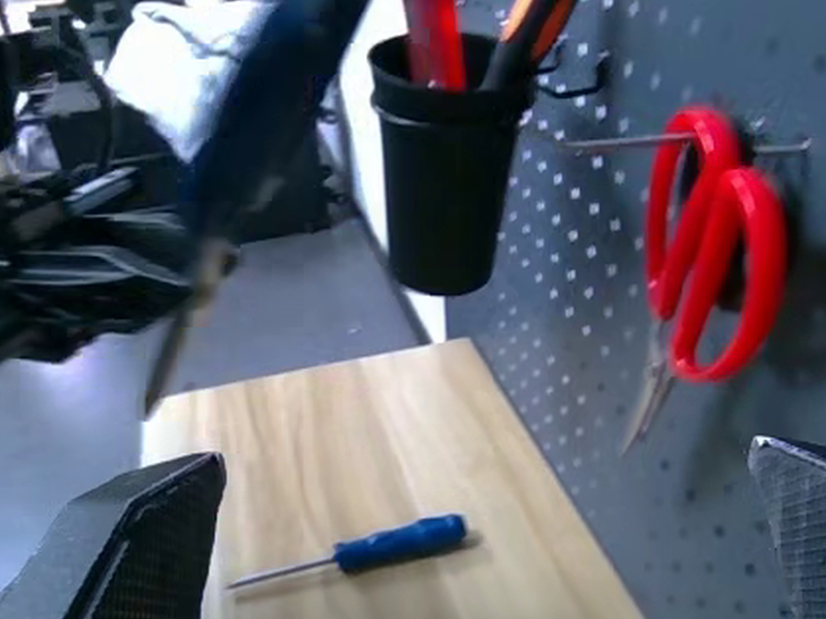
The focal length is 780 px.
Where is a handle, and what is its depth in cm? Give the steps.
Location: (748, 204)
Edges: (694, 267), (781, 292)
Span in pixels = √((781 − 694)² + (292 − 267)²) = 91 px
Physical span ≈ 3.1 cm
Distance from the camera = focal length × physical span / span in pixels = 780 × 3.1 / 91 = 26.6 cm
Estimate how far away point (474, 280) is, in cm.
43.0
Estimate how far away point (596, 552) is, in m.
0.493
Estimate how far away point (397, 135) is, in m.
0.370
